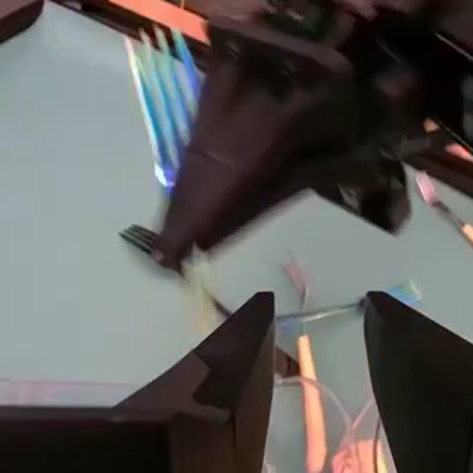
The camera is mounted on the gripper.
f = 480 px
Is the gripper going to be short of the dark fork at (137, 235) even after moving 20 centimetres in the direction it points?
yes
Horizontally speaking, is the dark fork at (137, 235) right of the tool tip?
no
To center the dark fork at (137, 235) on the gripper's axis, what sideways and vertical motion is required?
left 14.0 centimetres and down 10.5 centimetres
